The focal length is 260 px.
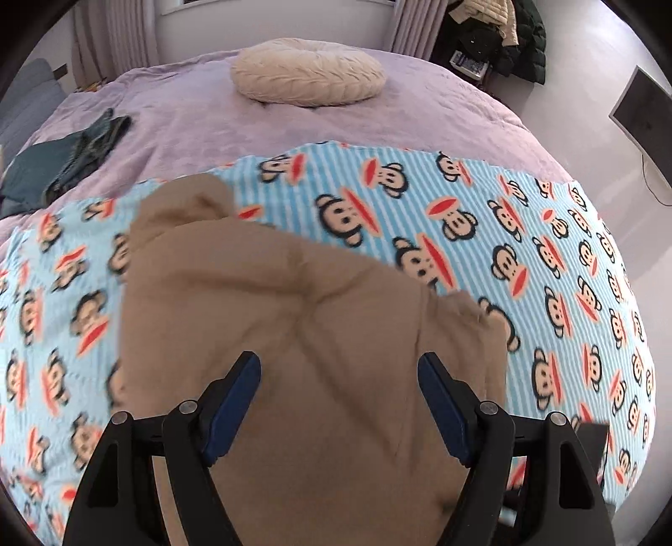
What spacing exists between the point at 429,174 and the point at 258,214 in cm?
23.6

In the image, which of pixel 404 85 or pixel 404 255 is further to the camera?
pixel 404 85

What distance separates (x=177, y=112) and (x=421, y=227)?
515 millimetres

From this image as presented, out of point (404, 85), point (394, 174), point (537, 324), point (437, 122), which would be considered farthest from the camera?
point (404, 85)

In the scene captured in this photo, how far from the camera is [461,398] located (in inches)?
2.97

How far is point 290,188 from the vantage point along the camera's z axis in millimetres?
277

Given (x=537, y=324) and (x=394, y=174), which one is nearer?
(x=537, y=324)

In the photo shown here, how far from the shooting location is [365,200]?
0.920ft

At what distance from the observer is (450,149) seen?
1.198 ft

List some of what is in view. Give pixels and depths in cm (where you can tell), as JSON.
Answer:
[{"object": "round cream pillow", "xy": [309, 81], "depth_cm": 41.4}, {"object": "purple cover", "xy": [188, 125], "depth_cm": 33.6}, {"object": "blue monkey-print blanket", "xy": [504, 235]}, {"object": "tan puffy jacket", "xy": [294, 314]}, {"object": "monitor", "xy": [642, 117]}]

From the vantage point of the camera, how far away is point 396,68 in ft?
1.92

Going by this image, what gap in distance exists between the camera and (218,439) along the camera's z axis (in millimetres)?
63

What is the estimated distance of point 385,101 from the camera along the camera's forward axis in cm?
42.5

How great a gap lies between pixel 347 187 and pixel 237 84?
1.315 ft

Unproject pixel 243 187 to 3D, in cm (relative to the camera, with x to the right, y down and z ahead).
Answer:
(-10.9, -11.4, 27.0)

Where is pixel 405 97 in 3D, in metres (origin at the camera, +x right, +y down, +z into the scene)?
(0.154, -0.426, 0.456)

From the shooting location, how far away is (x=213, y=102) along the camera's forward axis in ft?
1.23

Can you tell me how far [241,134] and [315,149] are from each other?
0.433 ft
